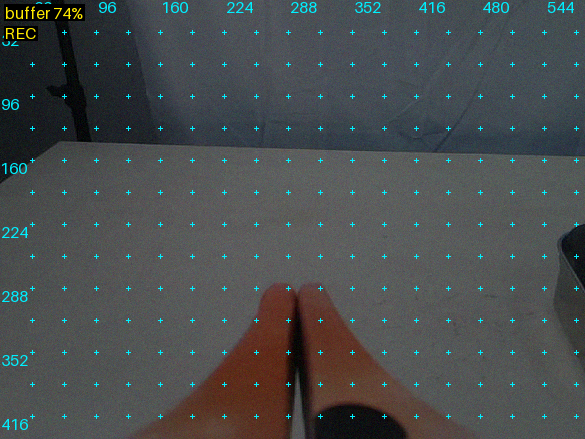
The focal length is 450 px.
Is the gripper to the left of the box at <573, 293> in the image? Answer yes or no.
Yes.

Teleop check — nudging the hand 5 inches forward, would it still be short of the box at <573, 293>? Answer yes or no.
Yes.

